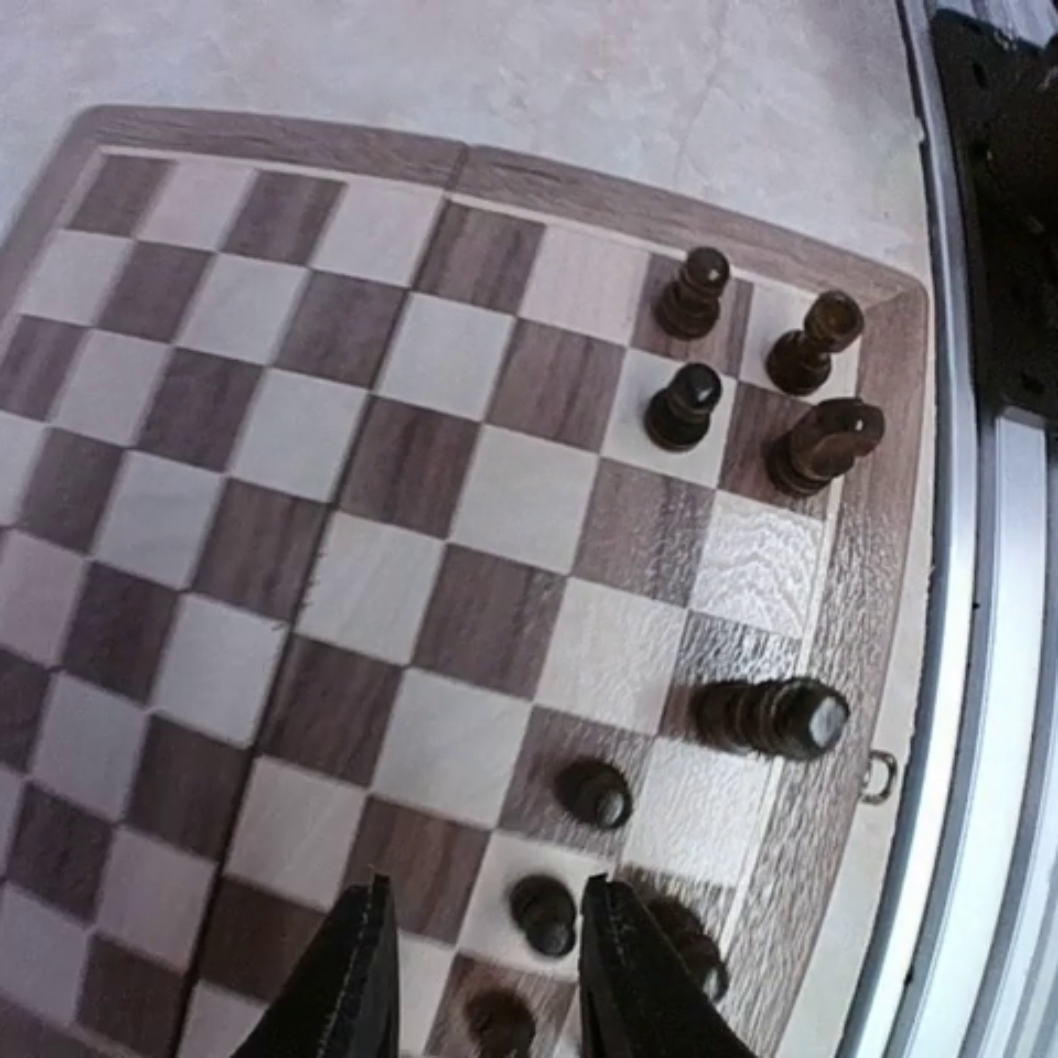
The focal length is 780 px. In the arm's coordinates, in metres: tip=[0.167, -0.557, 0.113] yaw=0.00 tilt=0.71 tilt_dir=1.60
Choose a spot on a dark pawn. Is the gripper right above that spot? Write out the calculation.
Dark pawn: at (545, 913)
Where the gripper would land: (496, 836)
Gap right in the picture ≈ 0.011 m
Gap up in the picture ≈ -0.018 m
Picture right, in the arm's axes = (cos(yaw), sin(yaw)) = (cos(0.00), sin(0.00)) = (1.000, 0.000)
Picture up, in the arm's axes = (-sin(yaw), cos(yaw)) = (0.000, 1.000)
Move = gap right × picture right + gap up × picture up = 0.011 × (1.000, 0.000) + (-0.018) × (0.000, 1.000) = (0.011, -0.018) m
Target = tip + move = (0.167, -0.557) + (0.011, -0.018) = (0.178, -0.575) m
Length of the move = √(0.011² + (-0.018)²) = 0.021 m
Lined up (within 0.02 m)? 0.021 ≥ 0.02, so no
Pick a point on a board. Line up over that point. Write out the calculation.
Board: at (210, 128)
Where the gripper would land: (496, 836)
Gap right in the picture ≈ -0.083 m
Gap up in the picture ≈ 0.205 m
Picture right, in the arm's axes = (cos(yaw), sin(yaw)) = (cos(0.00), sin(0.00)) = (1.000, 0.000)
Picture up, in the arm's axes = (-sin(yaw), cos(yaw)) = (0.000, 1.000)
Move = gap right × picture right + gap up × picture up = -0.083 × (1.000, 0.000) + 0.205 × (0.000, 1.000) = (-0.083, 0.205) m
Target = tip + move = (0.167, -0.557) + (-0.083, 0.205) = (0.084, -0.352) m
Length of the move = √((-0.083)² + 0.205²) = 0.221 m
Lined up before moving (within 0.02 m)? 0.221 ≥ 0.02, so no
